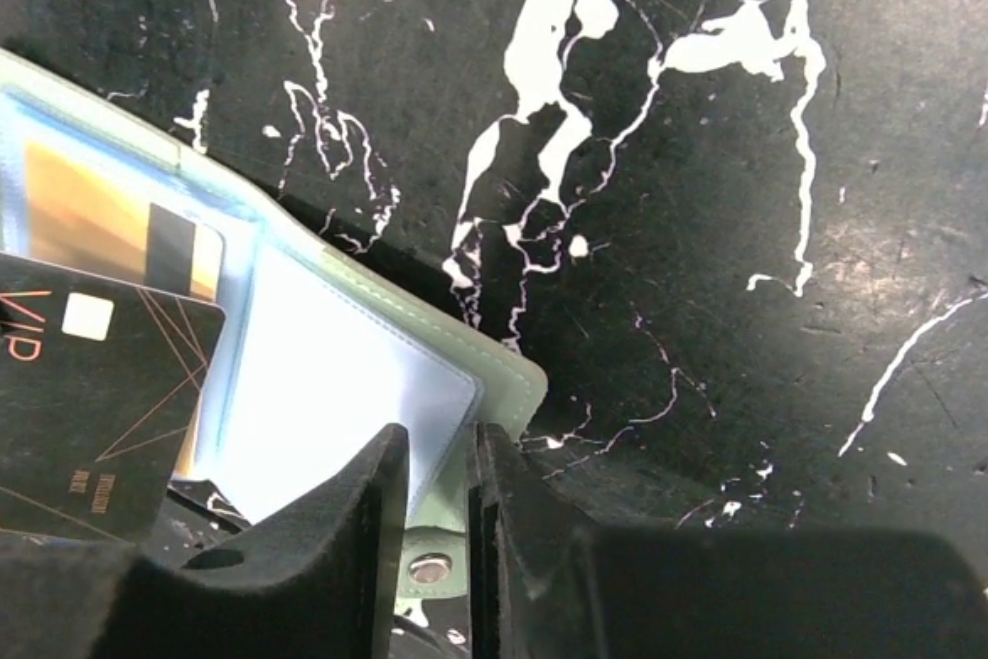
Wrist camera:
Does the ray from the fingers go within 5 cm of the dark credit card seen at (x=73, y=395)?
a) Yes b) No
b
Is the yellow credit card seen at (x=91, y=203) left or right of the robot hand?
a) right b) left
b
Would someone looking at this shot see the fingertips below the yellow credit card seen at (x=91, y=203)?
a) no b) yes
b
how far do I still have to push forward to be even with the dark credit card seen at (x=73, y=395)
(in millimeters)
11 mm
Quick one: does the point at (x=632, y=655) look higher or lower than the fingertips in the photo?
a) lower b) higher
a
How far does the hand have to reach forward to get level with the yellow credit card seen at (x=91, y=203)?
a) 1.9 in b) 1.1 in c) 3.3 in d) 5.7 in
a
